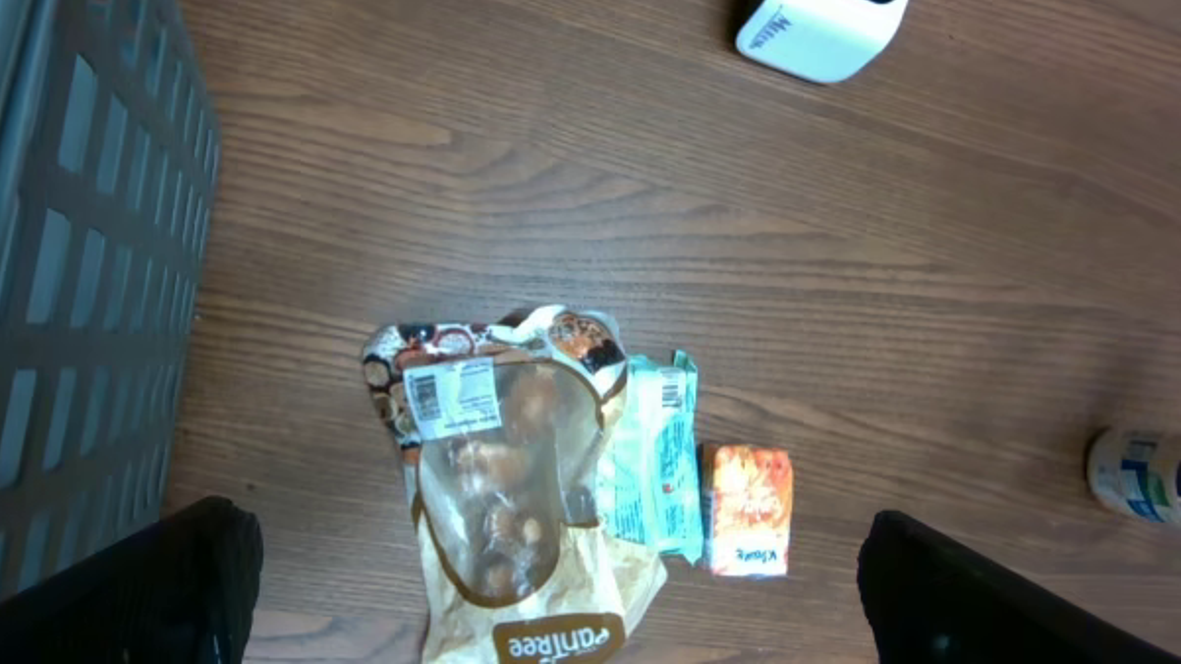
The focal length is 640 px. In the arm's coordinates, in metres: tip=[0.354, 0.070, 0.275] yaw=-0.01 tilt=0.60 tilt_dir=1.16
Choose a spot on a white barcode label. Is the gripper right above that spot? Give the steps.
White barcode label: at (449, 389)
Spot straight below the gripper: (428, 417)
Offset right in the picture ≈ 0.010 m
Offset up in the picture ≈ 0.015 m
Picture right, in the arm's axes = (cos(yaw), sin(yaw)) = (cos(-0.01), sin(-0.01)) = (1.000, -0.010)
Picture up, in the arm's axes = (-sin(yaw), cos(yaw)) = (0.010, 1.000)
Move = offset right × picture right + offset up × picture up = 0.010 × (1.000, -0.010) + 0.015 × (0.010, 1.000) = (0.010, 0.015) m
New position = tip + move = (0.354, 0.070) + (0.010, 0.015) = (0.364, 0.085) m
Distance to move = √(0.010² + 0.015²) = 0.018 m
Lined up (within 0.02 m)? 0.018 < 0.02, so yes
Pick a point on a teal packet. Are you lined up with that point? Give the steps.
Teal packet: at (645, 474)
Spot straight below the gripper: (428, 417)
Offset right in the picture ≈ 0.125 m
Offset up in the picture ≈ -0.035 m
Picture right, in the arm's axes = (cos(yaw), sin(yaw)) = (cos(-0.01), sin(-0.01)) = (1.000, -0.010)
Picture up, in the arm's axes = (-sin(yaw), cos(yaw)) = (0.010, 1.000)
Move = offset right × picture right + offset up × picture up = 0.125 × (1.000, -0.010) + (-0.035) × (0.010, 1.000) = (0.125, -0.036) m
New position = tip + move = (0.354, 0.070) + (0.125, -0.036) = (0.479, 0.034) m
Distance to move = √(0.125² + (-0.036)²) = 0.130 m
Lined up (within 0.02 m)? 0.130 ≥ 0.02, so no
